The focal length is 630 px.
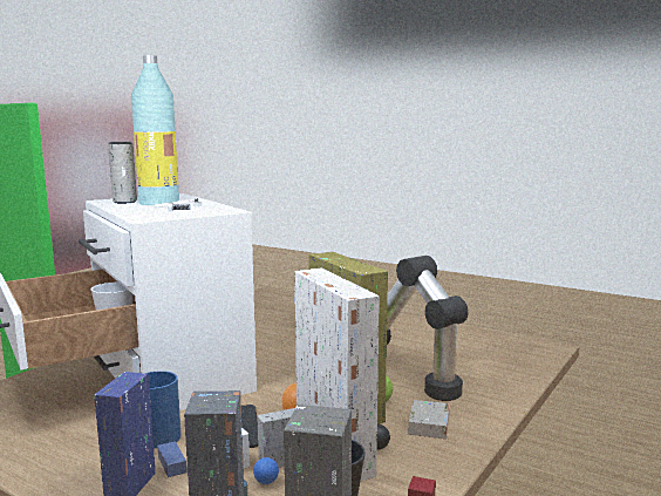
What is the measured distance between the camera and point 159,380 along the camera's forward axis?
1.125m

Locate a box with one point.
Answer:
(429, 419)

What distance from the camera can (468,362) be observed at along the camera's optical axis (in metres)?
1.458

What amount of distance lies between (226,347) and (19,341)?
0.382m

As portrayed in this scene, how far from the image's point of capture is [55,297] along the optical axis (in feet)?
4.537

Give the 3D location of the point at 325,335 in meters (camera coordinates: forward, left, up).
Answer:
(0.991, 0.009, -0.139)

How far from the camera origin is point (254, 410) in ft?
3.926

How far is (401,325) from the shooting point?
5.637 feet

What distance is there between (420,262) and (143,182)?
1.997 ft

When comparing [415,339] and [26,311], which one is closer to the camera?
[26,311]

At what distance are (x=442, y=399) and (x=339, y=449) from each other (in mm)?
584

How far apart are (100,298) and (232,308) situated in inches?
10.13

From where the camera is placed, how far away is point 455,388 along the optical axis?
1.257 meters

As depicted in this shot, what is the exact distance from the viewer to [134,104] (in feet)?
4.283

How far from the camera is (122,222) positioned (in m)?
1.160

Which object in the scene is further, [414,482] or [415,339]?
[415,339]

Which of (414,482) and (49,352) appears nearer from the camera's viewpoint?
(414,482)

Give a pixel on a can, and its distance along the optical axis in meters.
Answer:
(122, 171), 1.349 meters

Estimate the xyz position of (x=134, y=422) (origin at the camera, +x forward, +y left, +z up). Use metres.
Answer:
(0.922, 0.293, -0.261)
